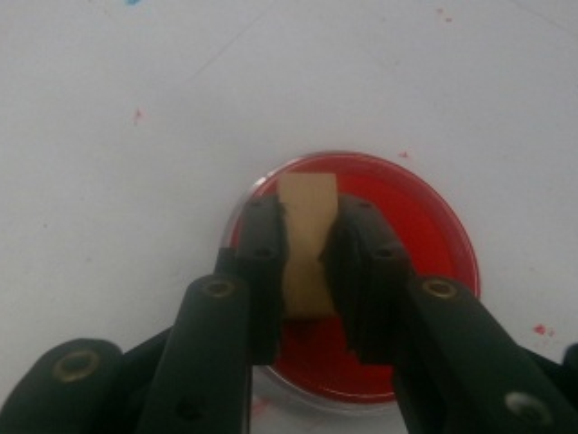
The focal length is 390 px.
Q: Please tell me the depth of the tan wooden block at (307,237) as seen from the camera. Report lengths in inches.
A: ~3.8in
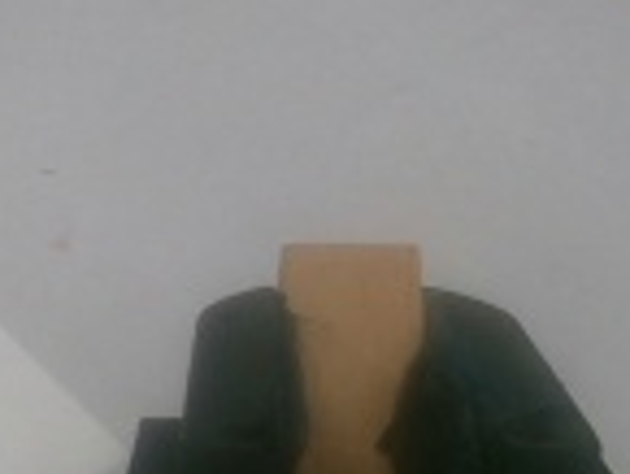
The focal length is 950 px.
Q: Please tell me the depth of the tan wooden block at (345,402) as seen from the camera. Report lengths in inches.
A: ~3.9in
